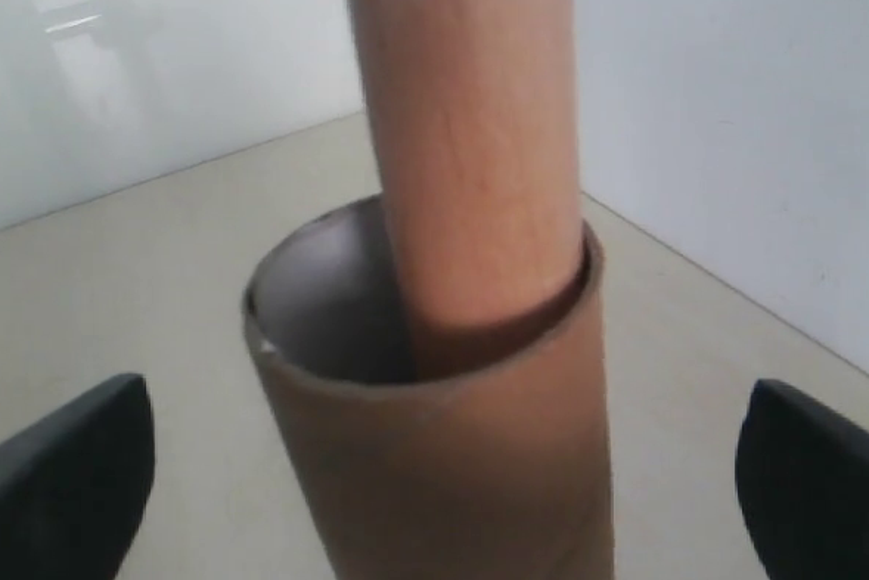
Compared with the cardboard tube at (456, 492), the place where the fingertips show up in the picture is higher.
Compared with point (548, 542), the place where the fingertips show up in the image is higher.
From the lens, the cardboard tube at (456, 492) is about 8.7 centimetres away.
